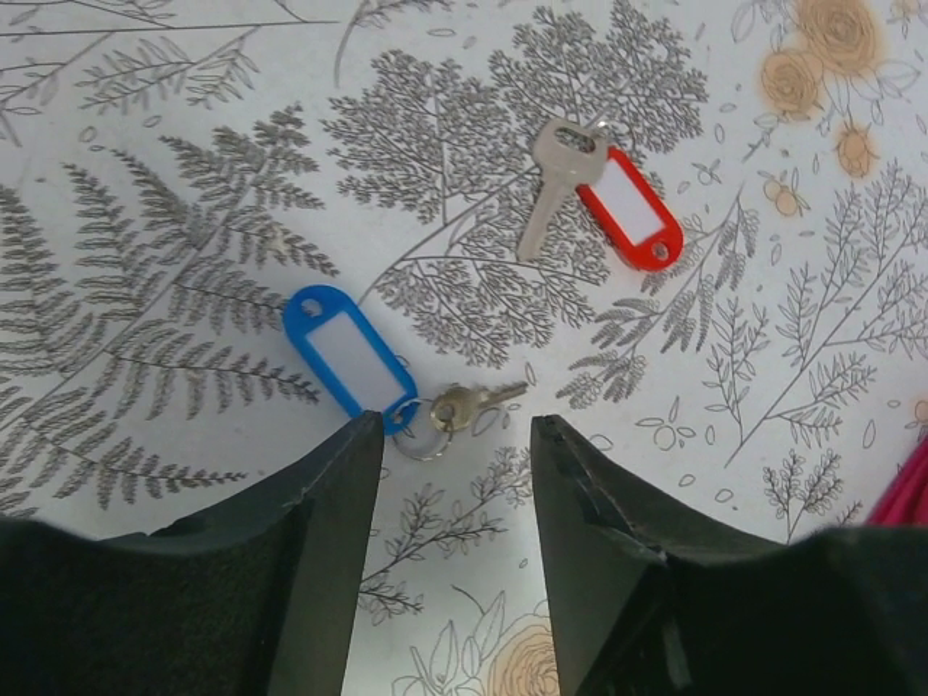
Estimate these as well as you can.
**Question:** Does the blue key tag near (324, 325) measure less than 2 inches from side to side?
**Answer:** yes

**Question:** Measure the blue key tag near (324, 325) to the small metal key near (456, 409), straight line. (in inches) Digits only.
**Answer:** 1.8

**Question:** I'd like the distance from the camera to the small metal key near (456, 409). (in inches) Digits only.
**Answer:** 6.7

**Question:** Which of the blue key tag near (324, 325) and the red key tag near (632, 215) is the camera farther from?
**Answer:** red key tag

